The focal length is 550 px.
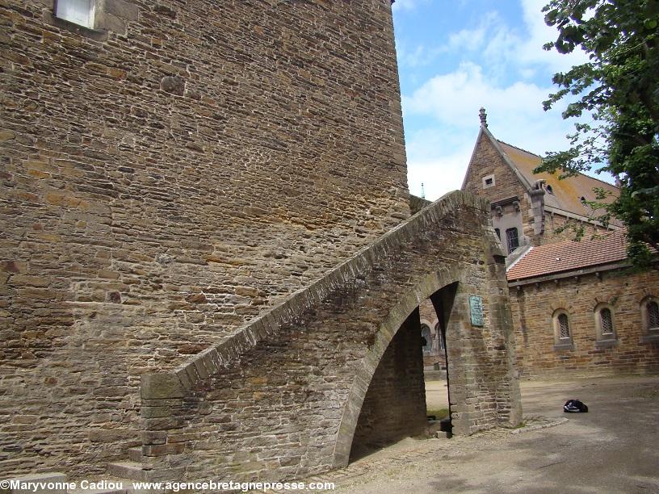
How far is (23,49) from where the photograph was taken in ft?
26.2

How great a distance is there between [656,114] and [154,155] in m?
8.29

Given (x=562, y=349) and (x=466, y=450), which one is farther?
(x=562, y=349)

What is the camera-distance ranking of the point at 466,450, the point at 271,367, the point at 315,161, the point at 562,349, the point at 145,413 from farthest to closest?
the point at 562,349 > the point at 315,161 > the point at 466,450 > the point at 271,367 > the point at 145,413

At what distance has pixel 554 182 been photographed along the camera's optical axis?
36.4m

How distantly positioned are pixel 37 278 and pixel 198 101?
4.23 metres

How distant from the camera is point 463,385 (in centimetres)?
1074

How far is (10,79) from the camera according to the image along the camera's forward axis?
7820 mm

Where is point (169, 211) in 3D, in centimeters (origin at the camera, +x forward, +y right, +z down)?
(903, -264, -60)

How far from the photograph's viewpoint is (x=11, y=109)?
775cm

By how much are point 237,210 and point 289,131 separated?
2.28 m

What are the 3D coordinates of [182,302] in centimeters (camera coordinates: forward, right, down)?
(885, -238, 90)

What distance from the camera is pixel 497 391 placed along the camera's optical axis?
11.2 meters

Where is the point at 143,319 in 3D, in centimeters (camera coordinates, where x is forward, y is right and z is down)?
(834, -285, 111)

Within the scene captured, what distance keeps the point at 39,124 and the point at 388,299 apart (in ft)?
20.0

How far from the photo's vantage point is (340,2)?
42.7 ft

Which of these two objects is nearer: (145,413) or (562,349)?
(145,413)

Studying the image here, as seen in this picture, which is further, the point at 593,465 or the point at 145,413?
the point at 593,465

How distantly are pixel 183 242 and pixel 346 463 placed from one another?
172 inches

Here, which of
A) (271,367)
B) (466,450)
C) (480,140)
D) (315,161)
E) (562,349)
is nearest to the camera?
(271,367)

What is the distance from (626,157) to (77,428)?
13638 mm

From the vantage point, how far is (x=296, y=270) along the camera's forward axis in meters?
10.6

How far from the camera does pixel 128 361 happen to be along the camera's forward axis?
8062 mm
